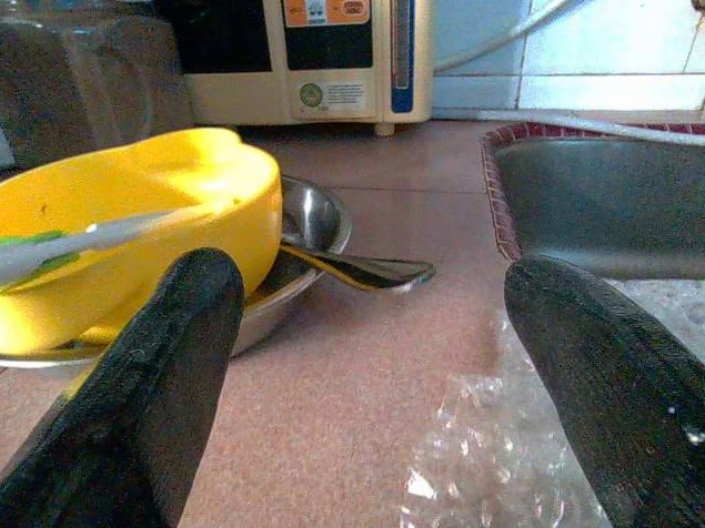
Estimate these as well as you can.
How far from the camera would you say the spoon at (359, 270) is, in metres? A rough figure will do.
0.16 m
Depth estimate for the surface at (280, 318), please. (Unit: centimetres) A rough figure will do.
17 cm
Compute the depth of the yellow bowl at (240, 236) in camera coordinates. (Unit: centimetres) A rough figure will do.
15 cm
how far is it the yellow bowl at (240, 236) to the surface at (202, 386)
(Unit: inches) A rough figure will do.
3 in
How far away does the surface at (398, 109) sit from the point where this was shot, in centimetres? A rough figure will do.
38 cm
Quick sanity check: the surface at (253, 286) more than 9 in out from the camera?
no
